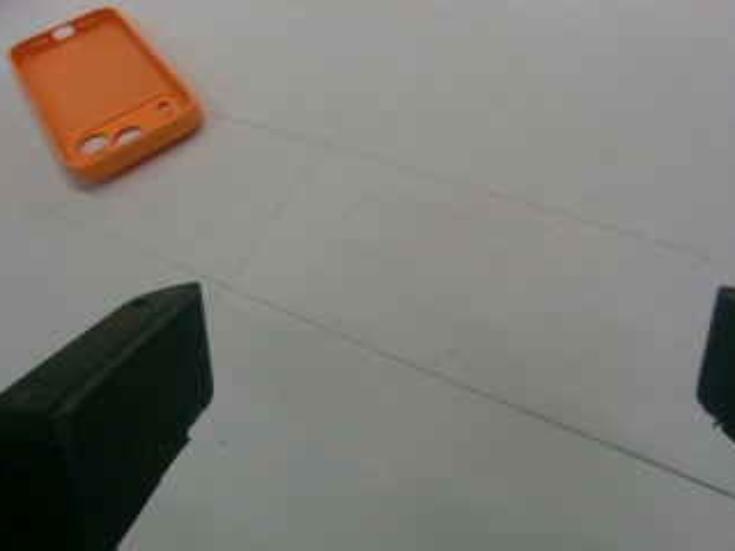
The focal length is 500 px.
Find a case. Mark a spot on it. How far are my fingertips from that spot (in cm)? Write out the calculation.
Where the fingertips would meet: pixel (445, 304), depth ≈ 11.2 cm
Case: pixel (102, 92), depth ≈ 30.2 cm
Forward = object depth - fingertip depth = 30.2 - 11.2 = 19.0 cm
Right of the fingertips ≈ -19.4 cm
Down from the fingertips ≈ -11.7 cm
Distance = sqrt(forward^2 + right^2 + down^2) = sqrt(19.0^2 + (-19.4)^2 + (-11.7)^2) = 29.6 cm
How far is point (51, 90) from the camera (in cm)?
30.8
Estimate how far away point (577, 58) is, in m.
0.285
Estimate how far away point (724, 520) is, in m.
0.160
